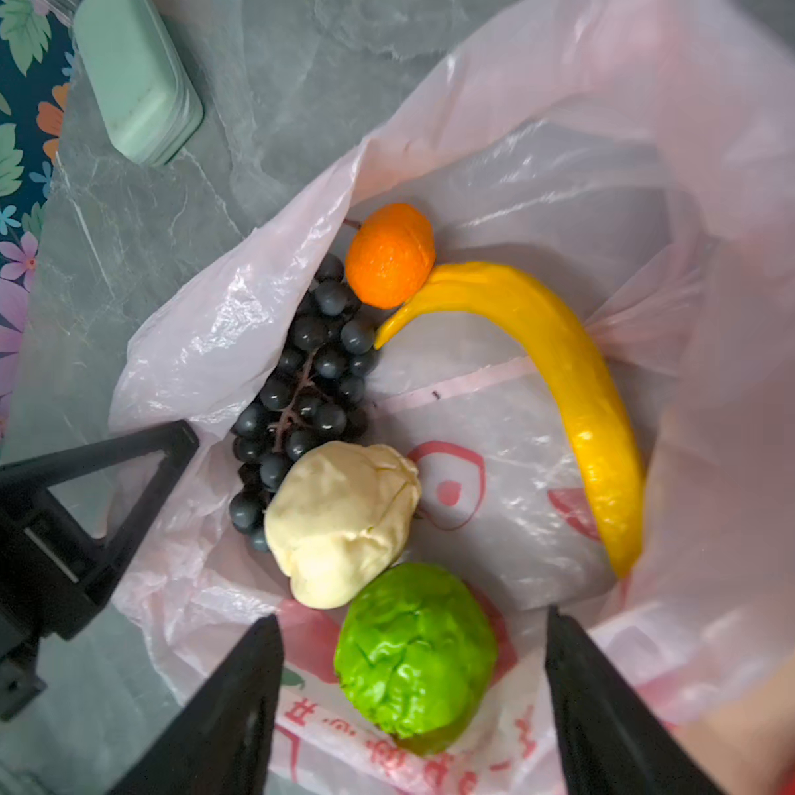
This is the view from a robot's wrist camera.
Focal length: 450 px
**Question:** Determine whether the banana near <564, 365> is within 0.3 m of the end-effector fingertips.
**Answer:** yep

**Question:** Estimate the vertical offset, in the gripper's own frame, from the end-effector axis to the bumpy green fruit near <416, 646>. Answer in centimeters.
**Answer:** down 8.4 cm

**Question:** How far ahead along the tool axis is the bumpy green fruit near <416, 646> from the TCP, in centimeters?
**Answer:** about 5.6 cm

